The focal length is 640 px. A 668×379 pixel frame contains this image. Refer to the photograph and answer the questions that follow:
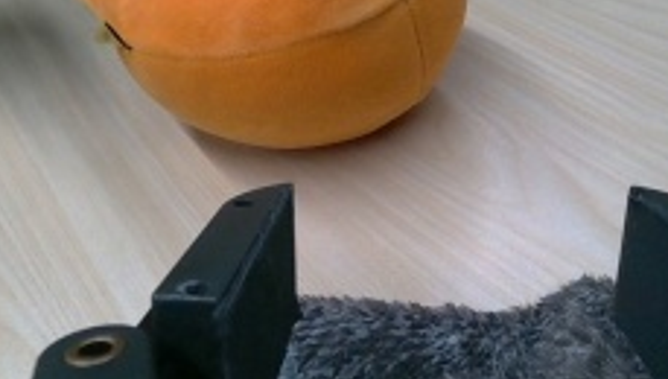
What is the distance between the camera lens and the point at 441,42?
0.715 ft

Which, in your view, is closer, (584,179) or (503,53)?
(584,179)

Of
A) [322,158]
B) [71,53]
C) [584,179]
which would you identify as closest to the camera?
[584,179]

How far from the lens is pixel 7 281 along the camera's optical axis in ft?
0.774

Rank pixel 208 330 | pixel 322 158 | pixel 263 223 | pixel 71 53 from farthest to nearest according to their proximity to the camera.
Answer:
pixel 71 53, pixel 322 158, pixel 263 223, pixel 208 330

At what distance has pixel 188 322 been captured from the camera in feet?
0.231

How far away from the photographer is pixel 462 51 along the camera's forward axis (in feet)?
0.950

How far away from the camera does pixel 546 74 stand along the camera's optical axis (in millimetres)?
267

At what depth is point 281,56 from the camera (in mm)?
200

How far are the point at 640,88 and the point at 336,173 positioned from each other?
129mm

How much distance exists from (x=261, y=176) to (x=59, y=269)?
0.078 m

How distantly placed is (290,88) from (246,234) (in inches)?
4.98

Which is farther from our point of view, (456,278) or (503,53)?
(503,53)

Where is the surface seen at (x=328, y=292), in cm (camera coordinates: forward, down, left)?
(20.6, 3.3, 0.1)

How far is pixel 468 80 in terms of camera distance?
0.273 m

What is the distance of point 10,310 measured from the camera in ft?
0.742

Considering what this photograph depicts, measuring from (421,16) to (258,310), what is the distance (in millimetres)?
148

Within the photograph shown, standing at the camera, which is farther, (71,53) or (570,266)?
(71,53)

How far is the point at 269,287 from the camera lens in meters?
0.088

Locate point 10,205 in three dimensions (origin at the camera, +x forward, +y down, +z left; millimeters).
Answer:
(265, 6, 128)

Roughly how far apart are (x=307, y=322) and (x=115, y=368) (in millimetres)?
91

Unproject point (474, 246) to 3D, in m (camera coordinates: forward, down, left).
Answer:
(0.208, 0.019, -0.047)

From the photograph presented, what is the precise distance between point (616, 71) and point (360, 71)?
12.5cm
